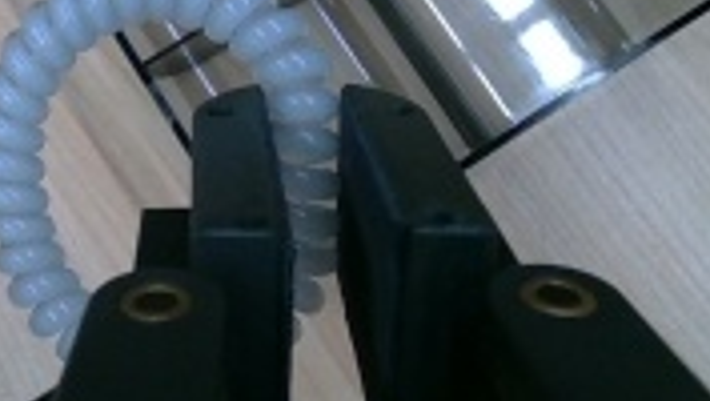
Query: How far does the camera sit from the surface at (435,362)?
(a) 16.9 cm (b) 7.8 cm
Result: b
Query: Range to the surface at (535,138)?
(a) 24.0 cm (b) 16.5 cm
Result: a
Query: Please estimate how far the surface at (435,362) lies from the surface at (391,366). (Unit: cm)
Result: 0.4 cm.
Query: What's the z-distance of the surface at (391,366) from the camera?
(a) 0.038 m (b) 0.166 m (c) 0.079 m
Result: c
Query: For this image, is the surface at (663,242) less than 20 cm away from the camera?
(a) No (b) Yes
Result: a
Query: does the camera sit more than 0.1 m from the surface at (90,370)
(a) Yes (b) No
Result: b
